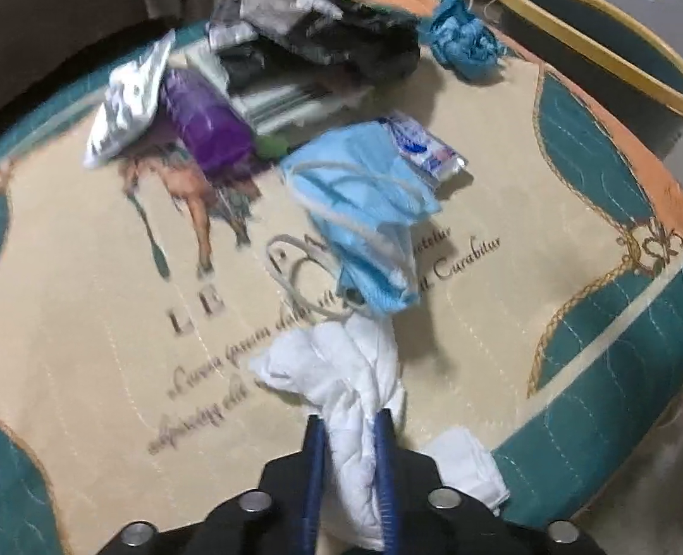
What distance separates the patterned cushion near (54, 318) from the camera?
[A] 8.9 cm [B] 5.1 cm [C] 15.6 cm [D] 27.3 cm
[C]
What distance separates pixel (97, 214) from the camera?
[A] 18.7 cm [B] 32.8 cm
[A]
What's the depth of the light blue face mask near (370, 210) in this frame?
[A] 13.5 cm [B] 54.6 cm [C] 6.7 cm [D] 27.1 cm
[A]
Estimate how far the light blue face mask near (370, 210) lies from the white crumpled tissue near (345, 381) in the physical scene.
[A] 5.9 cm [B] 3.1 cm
[A]
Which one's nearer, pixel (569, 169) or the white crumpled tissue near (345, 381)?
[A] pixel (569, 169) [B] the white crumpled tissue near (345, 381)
[B]
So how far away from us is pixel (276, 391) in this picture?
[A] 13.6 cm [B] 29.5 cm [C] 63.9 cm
[A]
